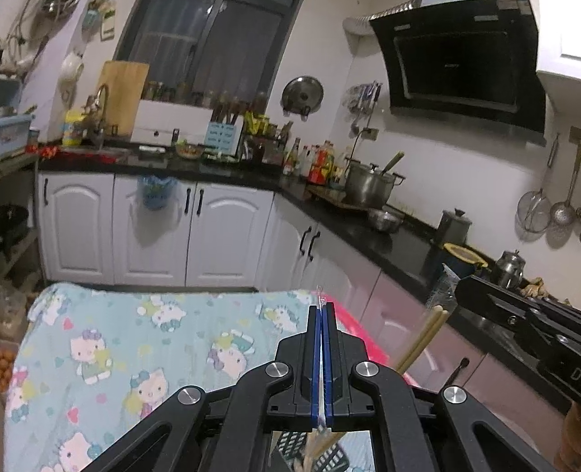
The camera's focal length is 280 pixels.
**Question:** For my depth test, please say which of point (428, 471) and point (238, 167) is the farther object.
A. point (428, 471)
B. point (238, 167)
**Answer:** B

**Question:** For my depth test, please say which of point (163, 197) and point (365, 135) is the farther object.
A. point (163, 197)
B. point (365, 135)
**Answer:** B

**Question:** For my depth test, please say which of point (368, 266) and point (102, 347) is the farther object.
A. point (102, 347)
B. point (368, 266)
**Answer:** B

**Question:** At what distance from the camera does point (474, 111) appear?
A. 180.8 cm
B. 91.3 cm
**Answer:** B

